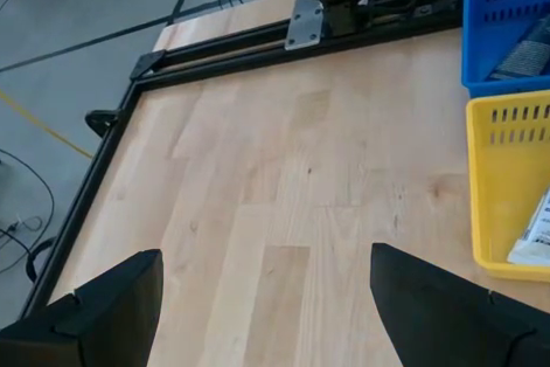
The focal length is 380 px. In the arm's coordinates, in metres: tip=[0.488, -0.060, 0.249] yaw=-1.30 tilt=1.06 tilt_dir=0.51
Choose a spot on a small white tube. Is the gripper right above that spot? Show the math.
Small white tube: pixel (545, 247)
Spot straight below the gripper: below the picture
Offset right in the picture ≈ 0.150 m
Offset up in the picture ≈ 0.087 m
Picture right, in the arm's axes = (cos(yaw), sin(yaw)) = (cos(-1.30), sin(-1.30)) = (0.267, -0.964)
Picture up, in the arm's axes = (-sin(yaw), cos(yaw)) = (0.964, 0.267)
Move = offset right × picture right + offset up × picture up = 0.150 × (0.267, -0.964) + 0.087 × (0.964, 0.267) = (0.124, -0.121) m
New position = tip + move = (0.488, -0.060) + (0.124, -0.121) = (0.612, -0.181) m
Distance to move = √(0.124² + (-0.121)²) = 0.173 m
Lined up (within 0.02 m)? 0.173 ≥ 0.02, so no
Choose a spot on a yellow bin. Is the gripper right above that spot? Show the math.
Yellow bin: pixel (527, 127)
Spot straight below the gripper: below the picture
Offset right in the picture ≈ 0.178 m
Offset up in the picture ≈ 0.187 m
Picture right, in the arm's axes = (cos(yaw), sin(yaw)) = (cos(-1.30), sin(-1.30)) = (0.267, -0.964)
Picture up, in the arm's axes = (-sin(yaw), cos(yaw)) = (0.964, 0.267)
Move = offset right × picture right + offset up × picture up = 0.178 × (0.267, -0.964) + 0.187 × (0.964, 0.267) = (0.228, -0.122) m
New position = tip + move = (0.488, -0.060) + (0.228, -0.122) = (0.716, -0.182) m
Distance to move = √(0.228² + (-0.122)²) = 0.259 m
Lined up (within 0.02 m)? 0.259 ≥ 0.02, so no
